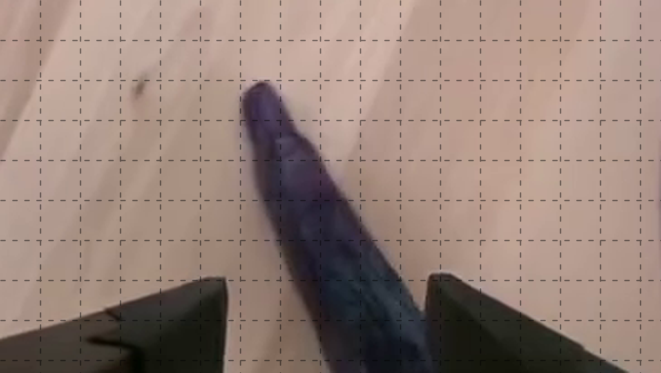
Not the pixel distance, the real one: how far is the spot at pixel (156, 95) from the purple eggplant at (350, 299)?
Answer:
3.3 inches
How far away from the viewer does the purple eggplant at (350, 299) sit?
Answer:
5.9 inches
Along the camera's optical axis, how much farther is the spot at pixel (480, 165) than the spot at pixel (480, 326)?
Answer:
3.8 inches
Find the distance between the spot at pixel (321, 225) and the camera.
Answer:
6.3 inches
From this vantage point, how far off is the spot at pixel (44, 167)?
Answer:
6.5 inches
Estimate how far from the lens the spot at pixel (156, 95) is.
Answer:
6.8 inches
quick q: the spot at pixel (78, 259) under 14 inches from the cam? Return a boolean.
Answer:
true
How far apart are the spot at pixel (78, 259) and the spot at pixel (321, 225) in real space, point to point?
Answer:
2.8 inches
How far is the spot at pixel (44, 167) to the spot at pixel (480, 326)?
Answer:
5.4 inches
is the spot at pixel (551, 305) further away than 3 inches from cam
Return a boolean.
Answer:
true
